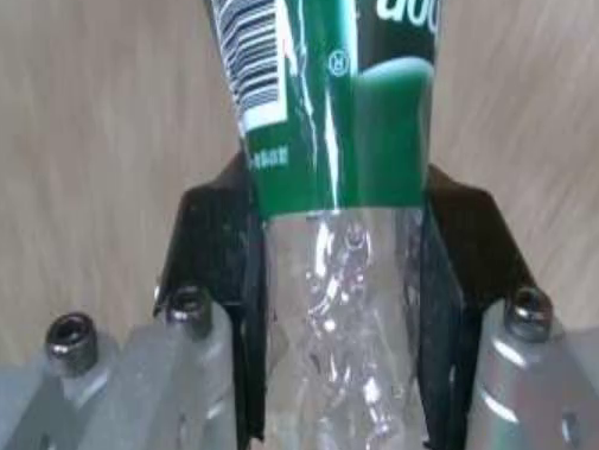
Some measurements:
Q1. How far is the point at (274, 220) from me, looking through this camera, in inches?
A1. 4.5 in.

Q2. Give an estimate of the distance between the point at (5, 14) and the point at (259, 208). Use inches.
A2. 10.6 in.

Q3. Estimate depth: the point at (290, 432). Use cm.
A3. 11.7 cm.

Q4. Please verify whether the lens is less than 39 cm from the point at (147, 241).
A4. Yep.

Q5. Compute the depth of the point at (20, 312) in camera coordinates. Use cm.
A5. 29.1 cm.

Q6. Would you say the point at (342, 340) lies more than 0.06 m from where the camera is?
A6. Yep.

